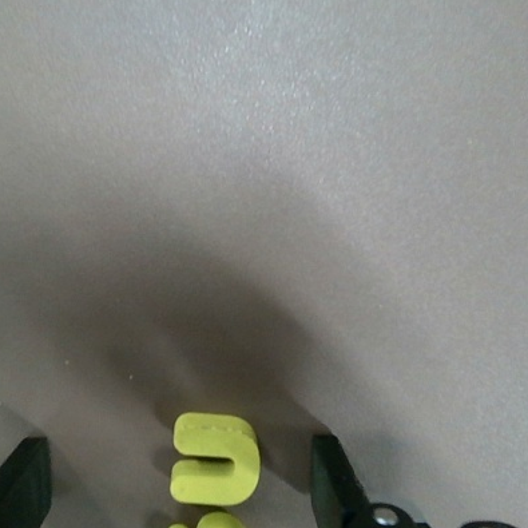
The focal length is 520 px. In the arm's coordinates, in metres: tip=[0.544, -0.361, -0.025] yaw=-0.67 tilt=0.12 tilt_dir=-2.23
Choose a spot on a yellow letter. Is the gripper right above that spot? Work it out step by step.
Yellow letter: at (223, 481)
Spot straight below the gripper: (181, 452)
Offset right in the image ~ 0.013 m
Offset up in the image ~ 0.006 m (measured parallel to the ground, though from here the point appears below the landing spot)
Image right, in the arm's axes = (cos(yaw), sin(yaw)) = (cos(-0.67), sin(-0.67)) = (0.784, -0.621)
Image up, in the arm's axes = (-sin(yaw), cos(yaw)) = (0.621, 0.784)
Move = offset right * image right + offset up * image up = 0.013 * (0.784, -0.621) + 0.006 * (0.621, 0.784) = (0.014, -0.003) m
Target = tip + move = (0.544, -0.361) + (0.014, -0.003) = (0.558, -0.364) m
Distance to move = sqrt(0.014**2 + (-0.003)**2) = 0.014 m
Lined up (within 0.02 m)? 0.014 < 0.02, so yes
